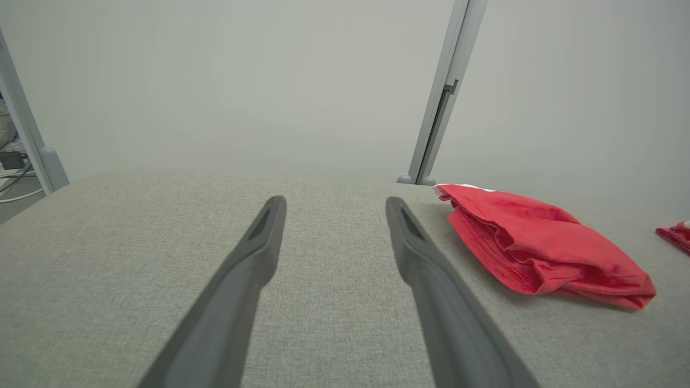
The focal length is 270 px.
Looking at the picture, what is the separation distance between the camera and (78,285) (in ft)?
0.68

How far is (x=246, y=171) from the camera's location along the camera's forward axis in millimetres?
722

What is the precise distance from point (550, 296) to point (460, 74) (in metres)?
0.53

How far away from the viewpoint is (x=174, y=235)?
270 millimetres

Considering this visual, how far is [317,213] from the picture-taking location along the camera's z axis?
1.090ft

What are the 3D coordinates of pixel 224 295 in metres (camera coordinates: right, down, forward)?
(-0.030, 0.028, 0.064)

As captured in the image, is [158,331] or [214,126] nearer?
[158,331]

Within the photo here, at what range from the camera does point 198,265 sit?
0.24m

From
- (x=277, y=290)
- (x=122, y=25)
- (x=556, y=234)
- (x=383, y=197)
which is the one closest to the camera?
(x=277, y=290)

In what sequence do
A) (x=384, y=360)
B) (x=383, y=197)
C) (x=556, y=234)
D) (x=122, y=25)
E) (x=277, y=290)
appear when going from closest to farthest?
(x=384, y=360), (x=277, y=290), (x=556, y=234), (x=383, y=197), (x=122, y=25)

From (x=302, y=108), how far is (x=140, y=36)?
1.248 ft

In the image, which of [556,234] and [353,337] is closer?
[353,337]

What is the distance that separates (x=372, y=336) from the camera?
19.9 cm

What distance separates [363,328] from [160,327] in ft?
0.49

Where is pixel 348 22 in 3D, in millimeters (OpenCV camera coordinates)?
(5, -347, 561)

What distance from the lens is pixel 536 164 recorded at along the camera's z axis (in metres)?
0.74

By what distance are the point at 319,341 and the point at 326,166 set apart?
1.837 ft

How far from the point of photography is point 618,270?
223 millimetres

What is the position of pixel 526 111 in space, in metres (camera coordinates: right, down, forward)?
(0.464, -0.185, 0.667)

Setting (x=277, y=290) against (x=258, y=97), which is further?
(x=258, y=97)

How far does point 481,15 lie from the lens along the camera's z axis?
0.56m

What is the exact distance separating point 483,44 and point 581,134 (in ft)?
1.28

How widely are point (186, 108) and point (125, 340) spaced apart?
594 millimetres
